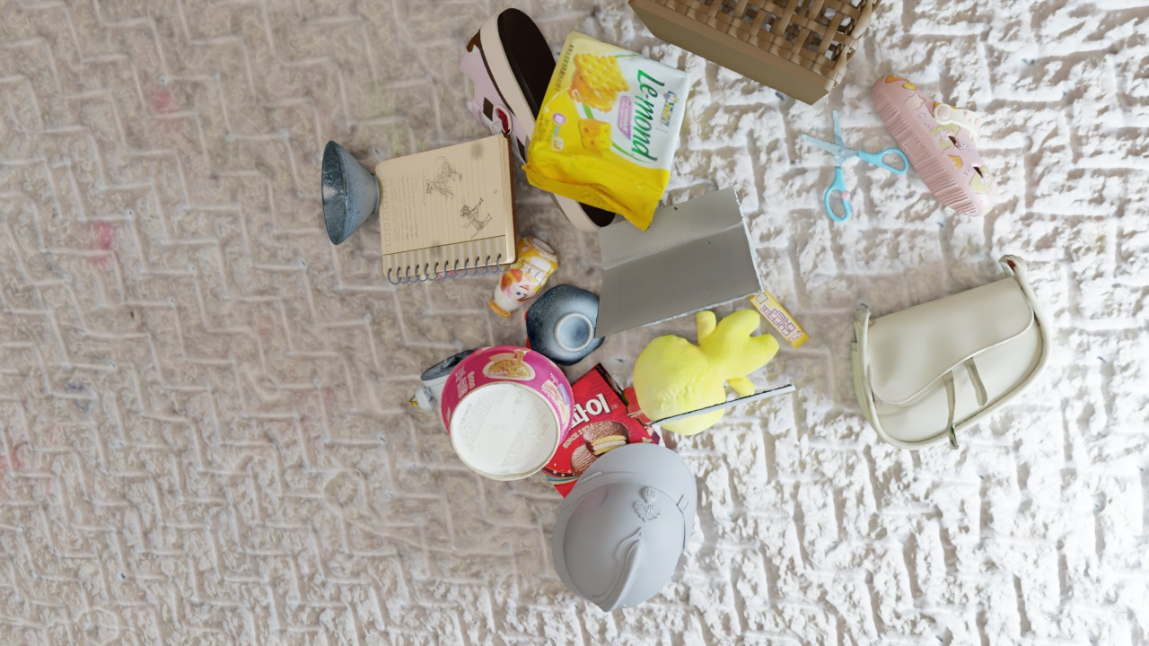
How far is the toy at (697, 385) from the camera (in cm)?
105.0
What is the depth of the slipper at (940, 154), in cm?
93.6
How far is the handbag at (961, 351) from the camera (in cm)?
96.8
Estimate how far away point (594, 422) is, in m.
1.107
